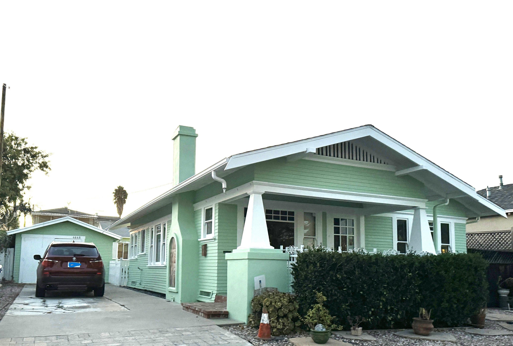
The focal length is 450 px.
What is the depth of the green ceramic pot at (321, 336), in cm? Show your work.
Endpoints: (310, 334), (330, 334)
True span ≈ 34.0 cm
Span in pixels = 330 - 310 = 20 px
Depth = focal length * true span / span in pixels = 450 * 34.0 / 20 = 765.0 cm
